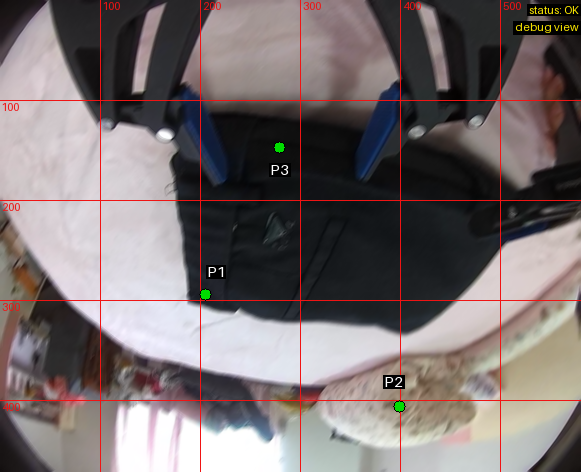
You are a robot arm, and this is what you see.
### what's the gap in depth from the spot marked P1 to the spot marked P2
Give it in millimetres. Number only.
271

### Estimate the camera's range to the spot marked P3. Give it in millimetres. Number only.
118

